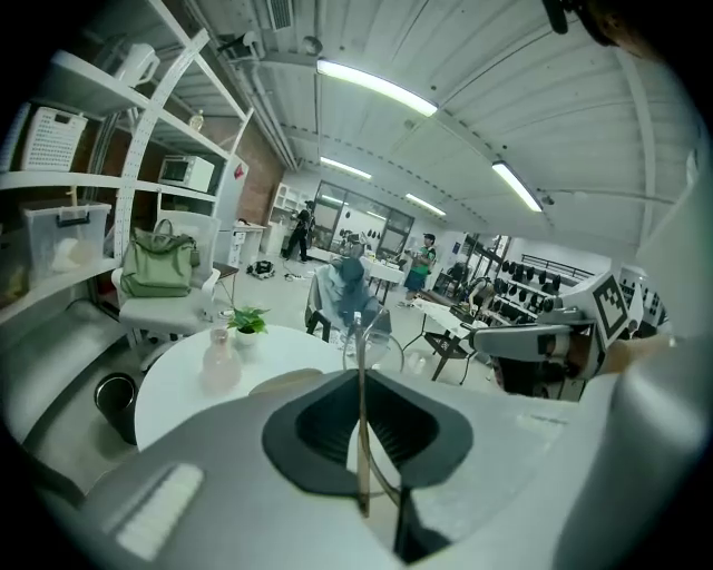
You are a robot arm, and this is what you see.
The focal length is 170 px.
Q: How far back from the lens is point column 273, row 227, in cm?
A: 369 centimeters
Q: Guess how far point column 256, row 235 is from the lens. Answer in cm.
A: 272 centimeters
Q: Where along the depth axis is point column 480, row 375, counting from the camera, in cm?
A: 176 centimeters
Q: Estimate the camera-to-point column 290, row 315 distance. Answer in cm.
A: 176 centimeters
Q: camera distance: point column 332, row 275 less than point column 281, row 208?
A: Yes
